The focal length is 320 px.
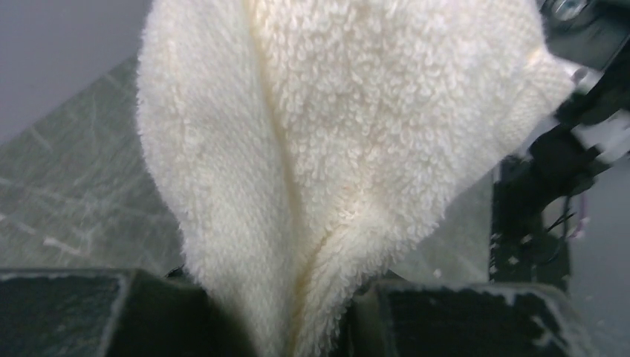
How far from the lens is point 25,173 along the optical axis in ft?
1.41

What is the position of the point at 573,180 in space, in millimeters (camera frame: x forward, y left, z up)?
(435, -356, 0)

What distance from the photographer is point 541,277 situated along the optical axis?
45.9cm

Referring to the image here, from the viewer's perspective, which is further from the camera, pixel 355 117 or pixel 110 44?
pixel 110 44

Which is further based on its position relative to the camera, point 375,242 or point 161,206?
point 161,206

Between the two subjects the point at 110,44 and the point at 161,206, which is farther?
the point at 110,44

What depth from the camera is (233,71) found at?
0.06 meters

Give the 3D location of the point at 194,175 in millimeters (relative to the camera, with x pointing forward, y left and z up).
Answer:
(64, 24, 1)

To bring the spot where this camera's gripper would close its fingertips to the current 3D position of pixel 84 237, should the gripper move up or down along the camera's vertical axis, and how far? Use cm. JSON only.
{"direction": "down", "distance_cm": 5.3}

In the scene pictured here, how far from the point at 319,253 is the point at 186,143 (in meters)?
0.04

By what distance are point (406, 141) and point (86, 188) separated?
1.607 ft

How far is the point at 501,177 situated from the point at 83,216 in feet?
2.13

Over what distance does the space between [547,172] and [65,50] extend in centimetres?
74.3

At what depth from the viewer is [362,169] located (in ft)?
0.23

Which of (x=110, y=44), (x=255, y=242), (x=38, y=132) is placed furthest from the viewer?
(x=110, y=44)

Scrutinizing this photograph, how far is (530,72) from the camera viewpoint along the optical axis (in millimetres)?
70

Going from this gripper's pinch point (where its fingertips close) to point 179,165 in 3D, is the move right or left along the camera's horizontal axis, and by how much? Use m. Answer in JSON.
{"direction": "left", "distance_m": 0.021}

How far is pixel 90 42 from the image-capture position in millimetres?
520

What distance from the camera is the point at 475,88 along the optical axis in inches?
2.64

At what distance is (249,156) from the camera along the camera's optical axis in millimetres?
65

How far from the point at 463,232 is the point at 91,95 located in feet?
2.10

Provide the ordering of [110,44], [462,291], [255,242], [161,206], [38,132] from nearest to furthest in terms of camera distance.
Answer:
[462,291] < [255,242] < [161,206] < [38,132] < [110,44]

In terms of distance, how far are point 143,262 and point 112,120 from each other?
0.829 feet

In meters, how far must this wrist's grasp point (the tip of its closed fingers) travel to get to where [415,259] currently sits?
0.35

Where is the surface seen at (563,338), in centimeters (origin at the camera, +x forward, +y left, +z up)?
(3.1, -2.5, -1.6)

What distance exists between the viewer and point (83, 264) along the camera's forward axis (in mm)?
375

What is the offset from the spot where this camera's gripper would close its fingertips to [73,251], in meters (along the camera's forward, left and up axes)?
(0.233, 0.284, -0.067)
